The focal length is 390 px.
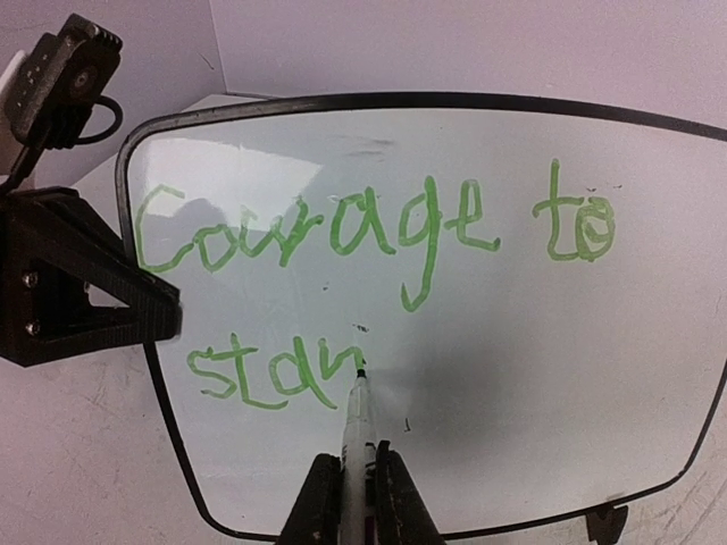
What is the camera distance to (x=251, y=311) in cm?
14.0

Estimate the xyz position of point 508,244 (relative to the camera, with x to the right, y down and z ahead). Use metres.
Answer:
(0.054, -0.011, 0.130)

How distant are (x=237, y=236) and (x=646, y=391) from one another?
0.193 m

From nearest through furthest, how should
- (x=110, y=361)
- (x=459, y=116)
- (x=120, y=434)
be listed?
1. (x=459, y=116)
2. (x=120, y=434)
3. (x=110, y=361)

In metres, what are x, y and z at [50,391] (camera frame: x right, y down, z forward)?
(-0.262, 0.100, 0.258)

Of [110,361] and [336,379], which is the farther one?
[110,361]

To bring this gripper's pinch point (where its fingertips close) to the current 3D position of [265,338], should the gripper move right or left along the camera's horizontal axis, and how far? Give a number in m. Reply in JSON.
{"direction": "left", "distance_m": 0.036}

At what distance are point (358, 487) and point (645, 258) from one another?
139 millimetres

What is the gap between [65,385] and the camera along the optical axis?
0.263 meters

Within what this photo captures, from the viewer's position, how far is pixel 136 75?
551 mm

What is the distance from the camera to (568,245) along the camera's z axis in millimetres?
130

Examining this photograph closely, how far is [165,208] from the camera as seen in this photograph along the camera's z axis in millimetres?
131

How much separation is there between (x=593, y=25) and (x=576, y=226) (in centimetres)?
41.6

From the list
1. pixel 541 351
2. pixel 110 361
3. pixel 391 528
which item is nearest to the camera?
pixel 391 528

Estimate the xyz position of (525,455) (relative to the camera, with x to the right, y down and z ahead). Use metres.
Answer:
(0.078, 0.082, 0.154)

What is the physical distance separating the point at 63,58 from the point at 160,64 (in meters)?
0.630

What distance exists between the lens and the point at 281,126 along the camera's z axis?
12.3cm

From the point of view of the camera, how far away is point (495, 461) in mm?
155

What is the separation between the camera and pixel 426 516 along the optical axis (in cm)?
6.5

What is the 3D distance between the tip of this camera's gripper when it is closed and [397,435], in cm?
6.1

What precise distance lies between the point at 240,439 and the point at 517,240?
0.138 meters

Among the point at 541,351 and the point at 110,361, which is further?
the point at 110,361

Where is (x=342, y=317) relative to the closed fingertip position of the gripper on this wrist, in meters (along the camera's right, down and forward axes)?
(-0.007, -0.036, 0.045)

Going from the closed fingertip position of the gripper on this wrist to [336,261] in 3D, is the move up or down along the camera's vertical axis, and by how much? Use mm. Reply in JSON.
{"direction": "up", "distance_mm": 56}

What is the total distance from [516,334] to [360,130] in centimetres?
9.3

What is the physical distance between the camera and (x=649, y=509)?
0.179 m
